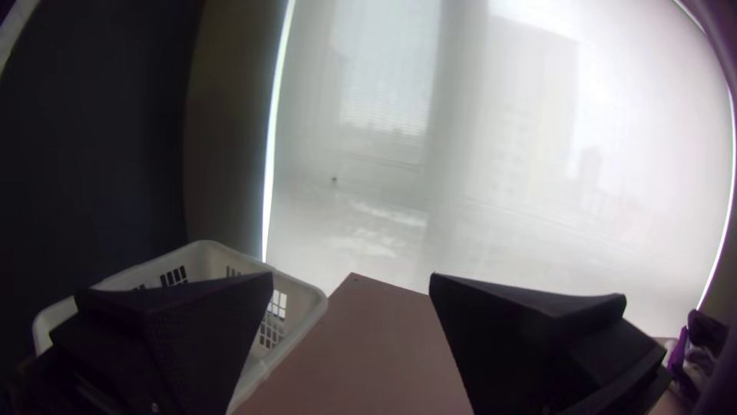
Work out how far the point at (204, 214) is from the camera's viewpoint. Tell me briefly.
I'd say 1007mm.

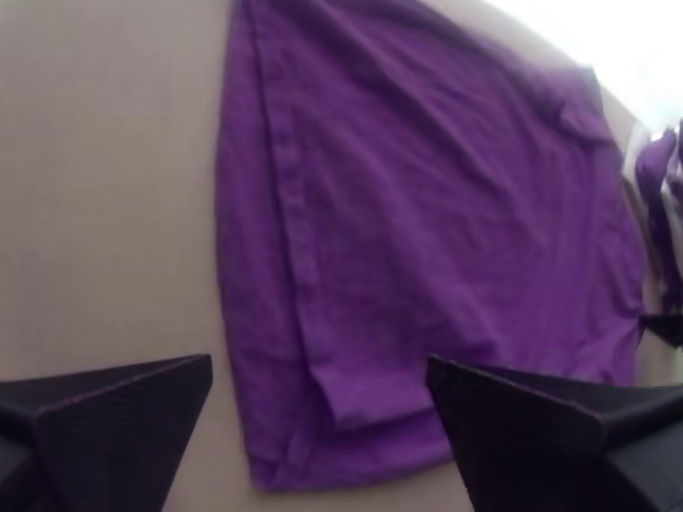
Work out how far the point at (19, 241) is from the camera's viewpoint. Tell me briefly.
I'd say 170mm.

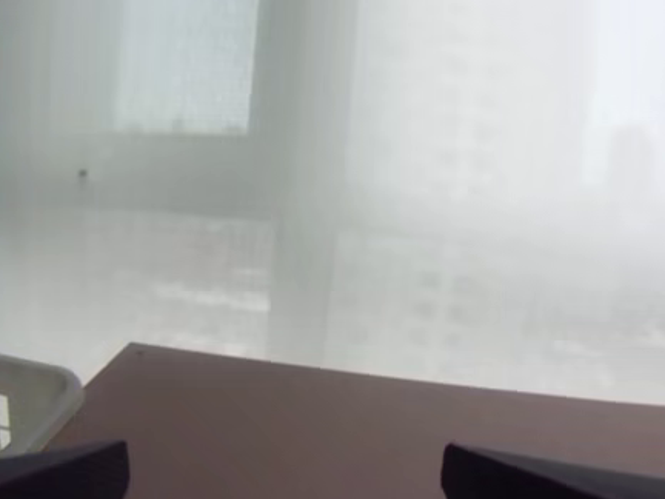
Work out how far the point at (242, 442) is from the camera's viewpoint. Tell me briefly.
I'd say 420mm.

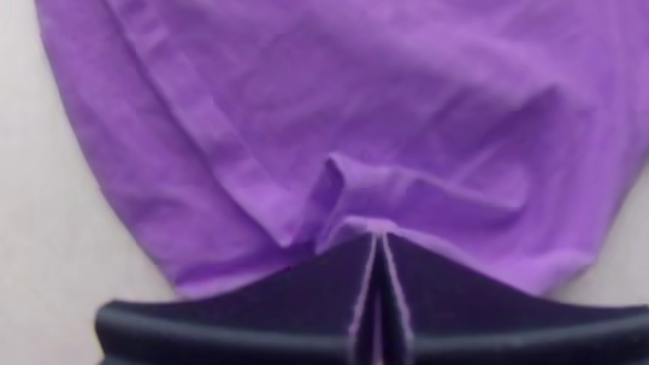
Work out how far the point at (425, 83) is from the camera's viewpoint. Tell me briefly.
I'd say 180mm.

